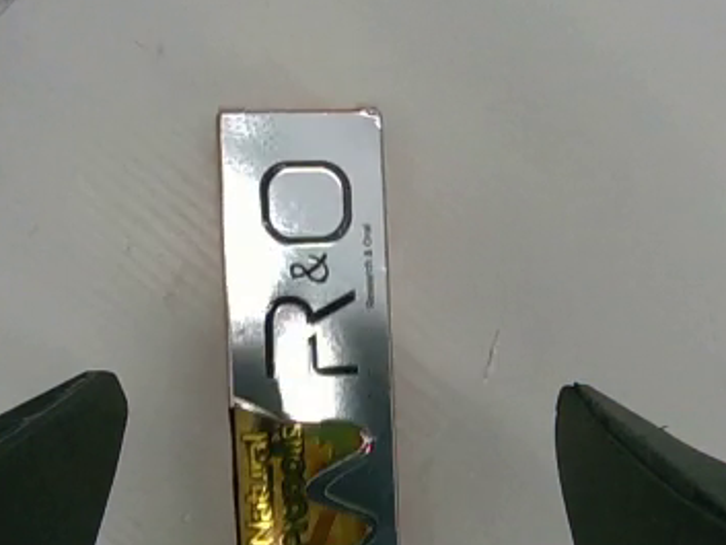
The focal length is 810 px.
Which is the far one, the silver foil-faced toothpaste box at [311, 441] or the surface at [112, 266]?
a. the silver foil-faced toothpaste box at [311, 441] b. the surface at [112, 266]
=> b
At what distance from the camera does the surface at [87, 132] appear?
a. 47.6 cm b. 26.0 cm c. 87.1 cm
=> b
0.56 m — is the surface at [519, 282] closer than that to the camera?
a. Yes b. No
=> a
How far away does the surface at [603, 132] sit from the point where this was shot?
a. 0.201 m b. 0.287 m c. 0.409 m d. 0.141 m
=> b
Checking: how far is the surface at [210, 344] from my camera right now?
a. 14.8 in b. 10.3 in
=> b
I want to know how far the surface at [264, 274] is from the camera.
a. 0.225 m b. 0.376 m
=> a
